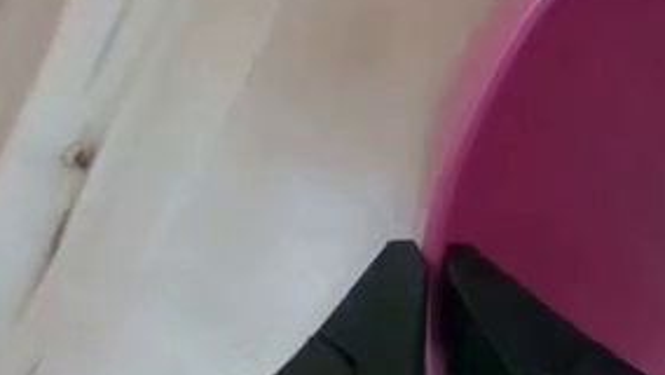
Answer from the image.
Could you check which is nearer to the camera, the surface at (492,350) or the surface at (359,43)? Tell me briefly. I'd say the surface at (492,350).
Which object has the greater depth, the surface at (254,256) or the surface at (631,134)? Tell me briefly. I think the surface at (254,256).
Between the surface at (492,350) and the surface at (59,45), how far is it in m? Tell me briefly. Best guess: 0.150 metres.
Report the depth value at the surface at (59,45). (Unit: m) Tell me briefly. That's 0.188 metres.
